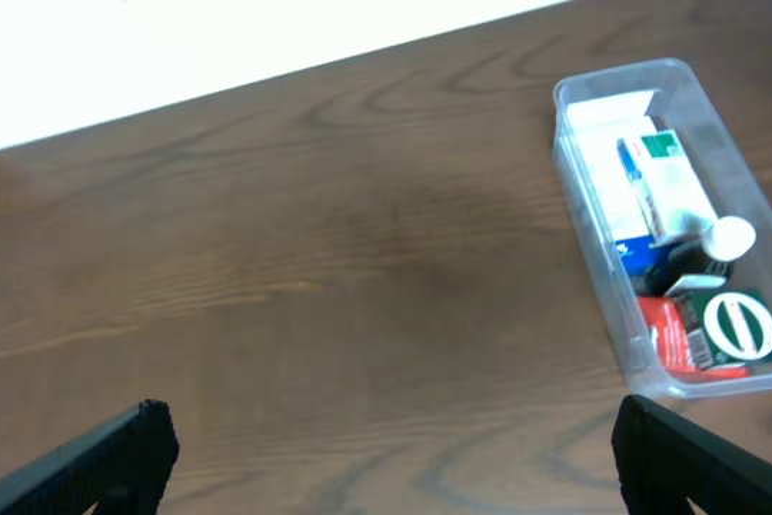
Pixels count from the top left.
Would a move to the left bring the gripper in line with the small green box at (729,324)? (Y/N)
N.
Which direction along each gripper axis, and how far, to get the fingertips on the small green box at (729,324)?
Right: 28.5 cm, down: 14.2 cm, forward: 24.5 cm.
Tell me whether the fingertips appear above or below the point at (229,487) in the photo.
Above.
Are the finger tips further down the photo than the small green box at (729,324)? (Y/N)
Y.
